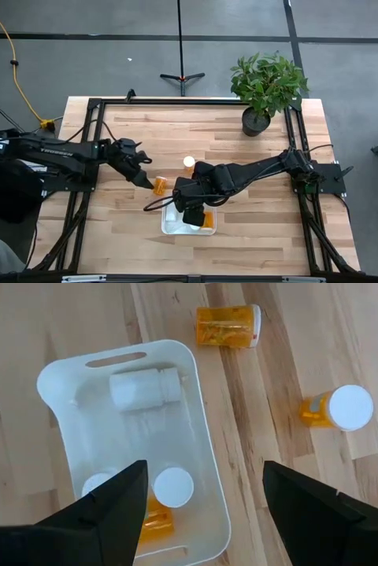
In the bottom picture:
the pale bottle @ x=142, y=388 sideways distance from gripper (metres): 0.055 to the left
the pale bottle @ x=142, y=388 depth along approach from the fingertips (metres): 0.172
